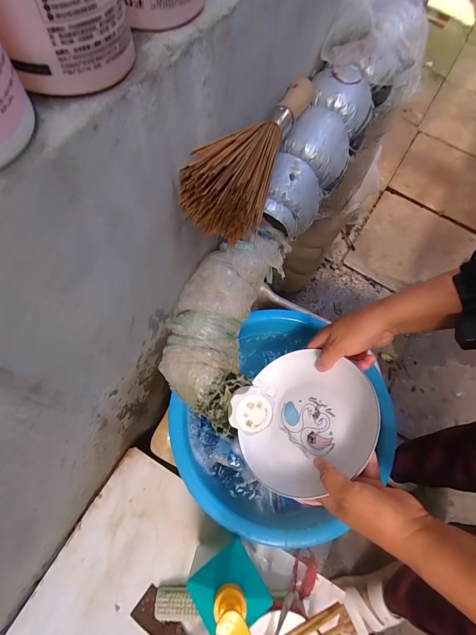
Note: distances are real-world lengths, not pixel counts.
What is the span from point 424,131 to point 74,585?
2.377m

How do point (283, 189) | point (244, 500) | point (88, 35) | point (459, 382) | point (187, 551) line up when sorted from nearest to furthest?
point (88, 35)
point (283, 189)
point (244, 500)
point (187, 551)
point (459, 382)

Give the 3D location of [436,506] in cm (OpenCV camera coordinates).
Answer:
(61.6, 58.5, 94.6)

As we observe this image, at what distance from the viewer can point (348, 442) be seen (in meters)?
0.384

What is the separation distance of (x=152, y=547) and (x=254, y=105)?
2.279 feet

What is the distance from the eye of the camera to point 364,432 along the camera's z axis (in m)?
0.379

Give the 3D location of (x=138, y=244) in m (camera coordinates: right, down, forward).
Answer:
(-0.086, -0.063, 0.263)

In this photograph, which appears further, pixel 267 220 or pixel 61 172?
pixel 267 220

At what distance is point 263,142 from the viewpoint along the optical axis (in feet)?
0.942

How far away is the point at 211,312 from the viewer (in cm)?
31.0

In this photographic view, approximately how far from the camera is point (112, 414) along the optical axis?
0.413 meters

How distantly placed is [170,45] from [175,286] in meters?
0.239

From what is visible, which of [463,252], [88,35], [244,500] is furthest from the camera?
[463,252]

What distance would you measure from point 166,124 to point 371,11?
0.445 metres

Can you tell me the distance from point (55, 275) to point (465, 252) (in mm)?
1707

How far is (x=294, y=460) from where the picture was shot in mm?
410

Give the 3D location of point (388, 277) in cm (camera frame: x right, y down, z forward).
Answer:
(64.1, -17.1, 129.9)

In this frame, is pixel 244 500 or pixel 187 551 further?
pixel 187 551

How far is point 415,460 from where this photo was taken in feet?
2.240

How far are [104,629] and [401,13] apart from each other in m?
1.014

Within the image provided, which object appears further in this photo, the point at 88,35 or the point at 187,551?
the point at 187,551

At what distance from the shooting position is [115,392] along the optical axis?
1.250 ft

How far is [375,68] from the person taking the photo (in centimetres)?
41.2
